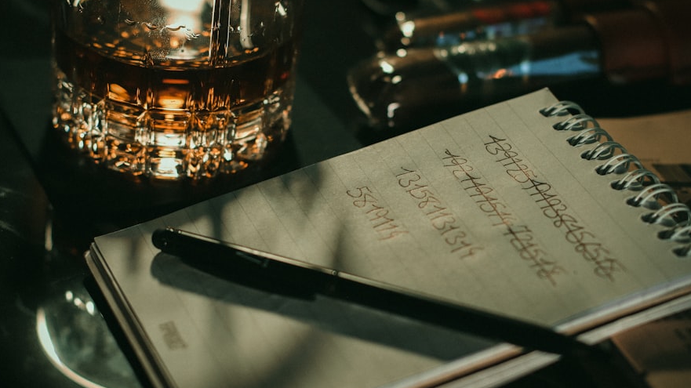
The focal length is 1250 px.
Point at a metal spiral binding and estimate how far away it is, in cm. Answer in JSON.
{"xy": [635, 183], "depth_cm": 36.1}
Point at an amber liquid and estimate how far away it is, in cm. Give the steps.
Pixel: (169, 77)
Edges: (56, 35), (289, 122)
Apparent span = √((289 - 56)² + (122 - 35)²) = 249 px
Real span ≈ 7.6 cm
Distance = focal length × real span / apparent span = 1250 × 7.6 / 249 = 38.2 cm
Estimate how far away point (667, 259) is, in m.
0.34
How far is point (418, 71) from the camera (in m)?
0.43
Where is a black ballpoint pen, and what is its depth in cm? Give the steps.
Pixel: (353, 291)
Edges: (152, 241), (591, 347)
Apparent span = √((591 - 152)² + (347 - 241)²) = 452 px
Real span ≈ 12.1 cm
Distance = focal length × real span / apparent span = 1250 × 12.1 / 452 = 33.5 cm
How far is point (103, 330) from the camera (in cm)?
34.6
